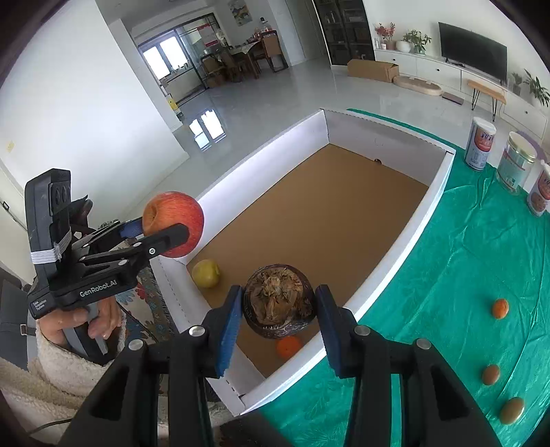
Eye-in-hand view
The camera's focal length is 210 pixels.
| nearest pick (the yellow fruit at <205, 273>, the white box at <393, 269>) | white box |
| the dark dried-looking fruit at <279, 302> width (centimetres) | 4 |
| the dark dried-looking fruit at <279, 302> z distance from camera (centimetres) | 10 |
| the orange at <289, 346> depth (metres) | 0.23 |
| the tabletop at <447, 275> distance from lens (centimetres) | 24 |
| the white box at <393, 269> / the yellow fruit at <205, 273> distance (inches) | 10 |
